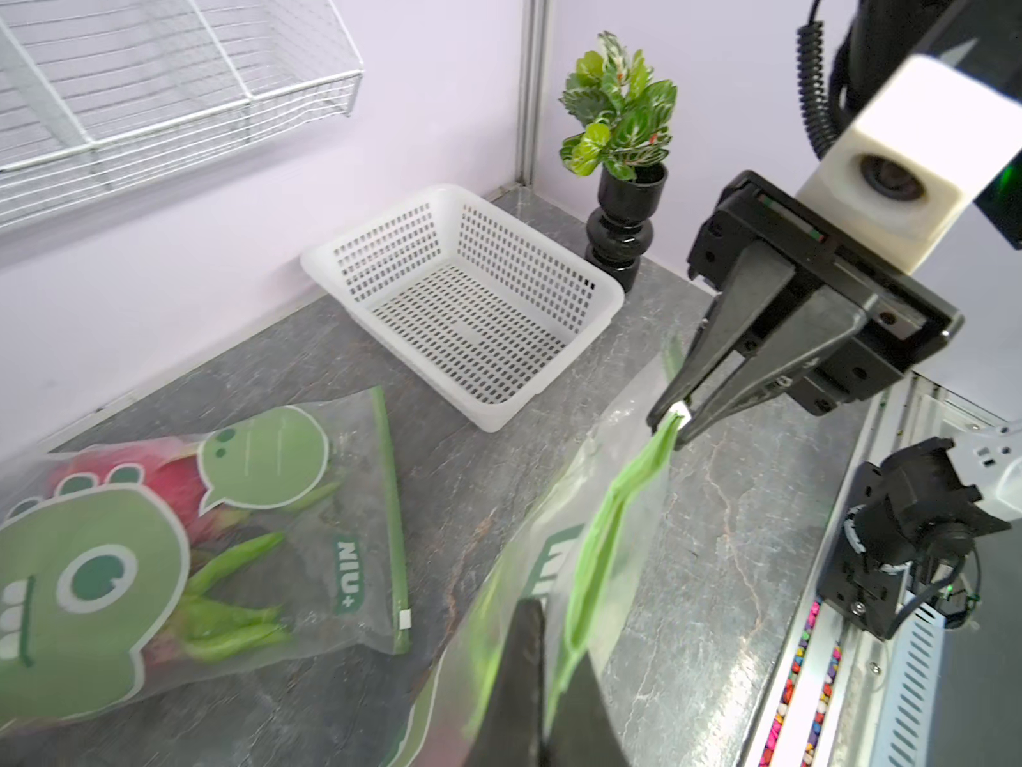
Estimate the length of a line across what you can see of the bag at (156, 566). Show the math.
Real span ≈ 19.4 cm
Endpoints: (129, 443), (182, 683)
Apparent span = √((182 − 129)² + (683 − 443)²) = 246 px
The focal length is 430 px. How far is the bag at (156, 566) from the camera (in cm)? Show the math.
Depth = focal length × real span ÷ apparent span = 430 × 19.4 ÷ 246 = 33.9 cm
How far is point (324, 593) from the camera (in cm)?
37.9
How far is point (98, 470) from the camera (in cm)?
36.1
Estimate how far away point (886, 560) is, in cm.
43.8
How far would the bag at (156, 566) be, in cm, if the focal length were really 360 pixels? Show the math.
Depth = focal length × real span ÷ apparent span = 360 × 19.4 ÷ 246 = 28.4 cm
